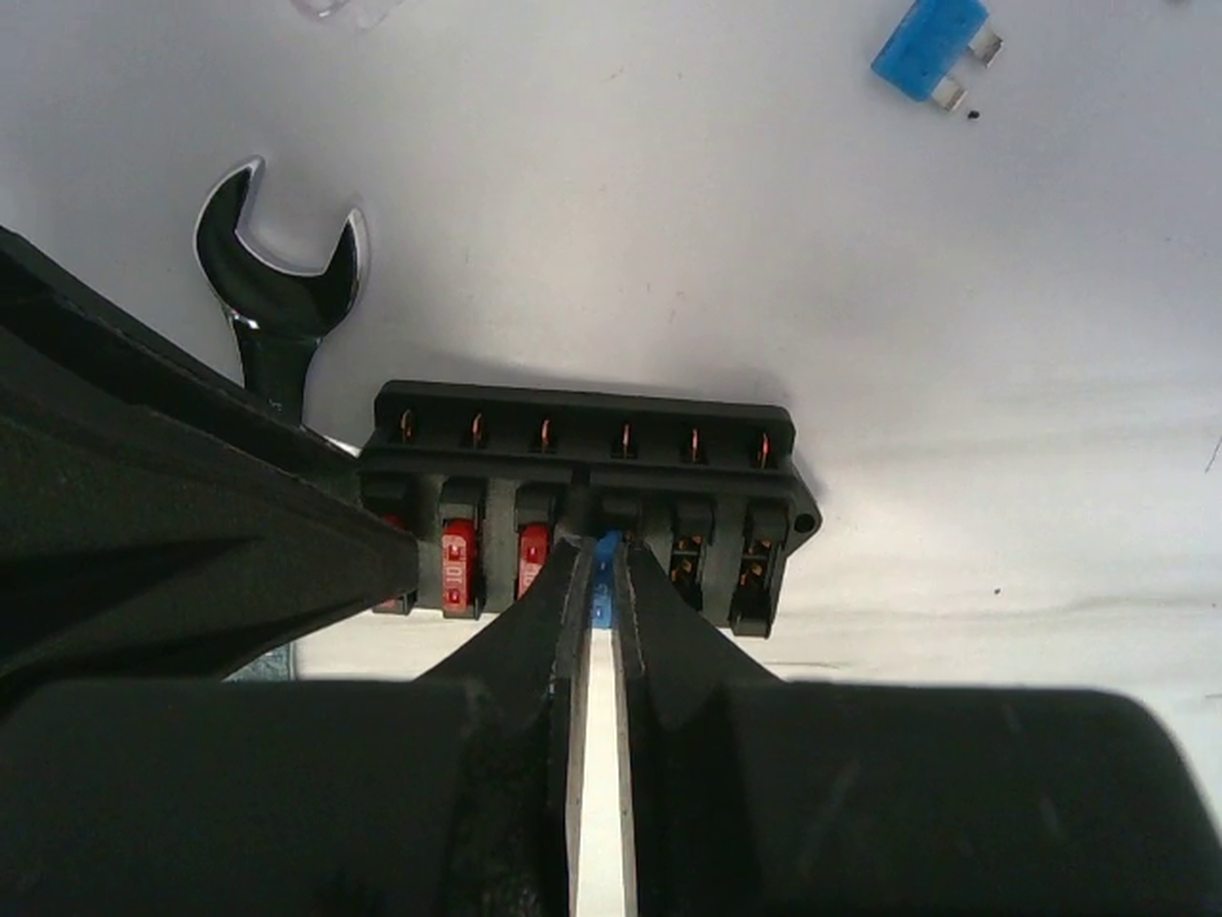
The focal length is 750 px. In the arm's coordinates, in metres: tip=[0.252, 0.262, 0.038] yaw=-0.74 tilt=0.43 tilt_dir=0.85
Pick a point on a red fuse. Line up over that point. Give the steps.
Red fuse: pixel (461, 549)
Where the gripper would land: (590, 525)
Offset right in the picture ≈ -0.027 m
Offset up in the picture ≈ -0.002 m
Picture right, in the arm's axes = (cos(yaw), sin(yaw)) = (cos(-0.74), sin(-0.74)) = (0.738, -0.674)
Picture up, in the arm's axes = (-sin(yaw), cos(yaw)) = (0.674, 0.738)
Move = offset right * picture right + offset up * picture up = -0.027 * (0.738, -0.674) + (-0.002) * (0.674, 0.738) = (-0.021, 0.017) m
Target = tip + move = (0.252, 0.262) + (-0.021, 0.017) = (0.231, 0.279) m
Distance to move = sqrt((-0.021)^2 + 0.017^2) = 0.027 m
Lined up to begin with (within 0.02 m)? 0.027 >= 0.02, so no
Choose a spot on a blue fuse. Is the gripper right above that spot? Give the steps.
Blue fuse: pixel (923, 71)
Where the gripper would land: (590, 525)
Offset right in the picture ≈ 0.063 m
Offset up in the picture ≈ 0.086 m
Picture right, in the arm's axes = (cos(yaw), sin(yaw)) = (cos(-0.74), sin(-0.74)) = (0.738, -0.674)
Picture up, in the arm's axes = (-sin(yaw), cos(yaw)) = (0.674, 0.738)
Move = offset right * picture right + offset up * picture up = 0.063 * (0.738, -0.674) + 0.086 * (0.674, 0.738) = (0.104, 0.021) m
Target = tip + move = (0.252, 0.262) + (0.104, 0.021) = (0.356, 0.283) m
Distance to move = sqrt(0.104^2 + 0.021^2) = 0.106 m
Lined up (within 0.02 m)? 0.106 >= 0.02, so no
